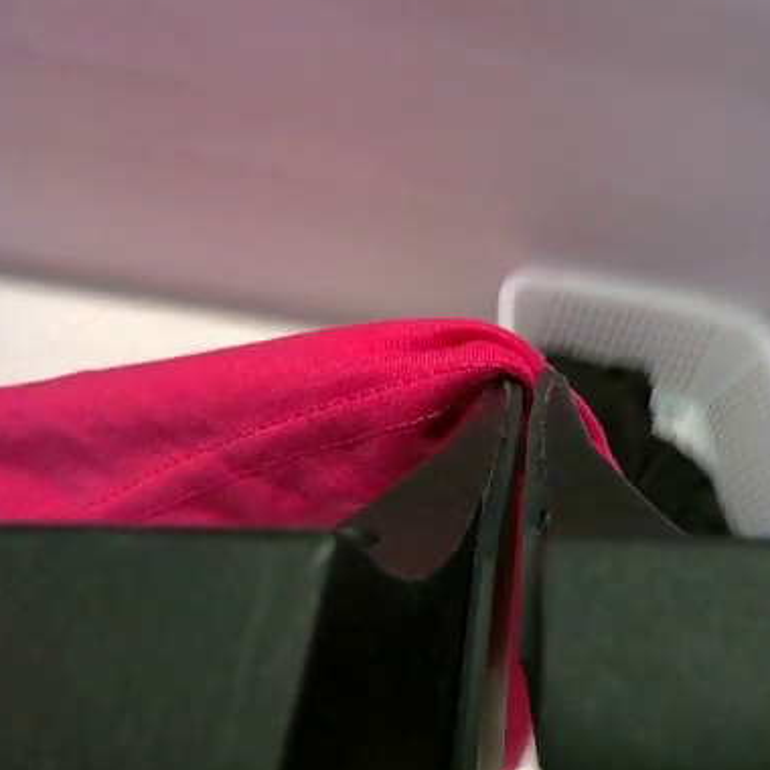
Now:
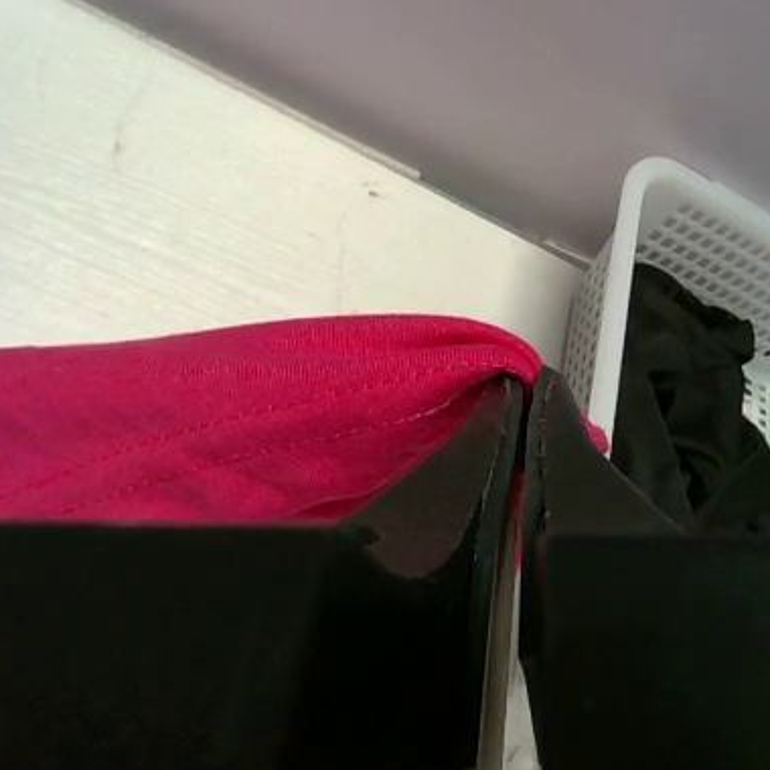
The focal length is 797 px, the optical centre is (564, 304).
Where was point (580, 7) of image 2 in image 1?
[425, 205]
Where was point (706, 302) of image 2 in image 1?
[601, 366]
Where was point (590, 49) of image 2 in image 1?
[444, 227]
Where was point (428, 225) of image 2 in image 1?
hidden
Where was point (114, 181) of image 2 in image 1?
hidden
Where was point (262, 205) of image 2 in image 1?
hidden
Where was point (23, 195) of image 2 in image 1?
hidden
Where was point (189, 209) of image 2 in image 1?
hidden
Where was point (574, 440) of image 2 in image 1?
on the gripper
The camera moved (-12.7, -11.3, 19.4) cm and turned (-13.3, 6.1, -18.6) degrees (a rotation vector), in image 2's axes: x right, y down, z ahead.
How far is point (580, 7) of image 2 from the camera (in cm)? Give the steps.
Match in image 1: (425, 205)
Lens distortion: small
Without the rotation = (425, 205) rotated by (13.3, -6.1, 18.6) degrees = (399, -52)
Parallax in x = 399 − 580 = -181 px
Pixels from centre = 399 − 564 = -165 px
Depth = (focal length × move right − pixels from centre × move ahead) / parallax = (797 × (-12.7) − (-165) × 19.4) / (-181) = (-10121.9 − (-3201)) / (-181) = -6920.9 / (-181) = 38.2 cm
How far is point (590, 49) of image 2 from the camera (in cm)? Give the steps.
Match in image 1: (444, 227)
Lens distortion: small
Without the rotation = (444, 227) rotated by (13.3, -6.1, 18.6) degrees = (412, -21)
Parallax in x = 412 − 590 = -178 px
Pixels from centre = 412 − 564 = -152 px
Depth = (focal length × move right − pixels from centre × move ahead) / parallax = (797 × (-12.7) − (-152) × 19.4) / (-178) = (-10121.9 − (-2948.8)) / (-178) = -7173.1 / (-178) = 40.3 cm
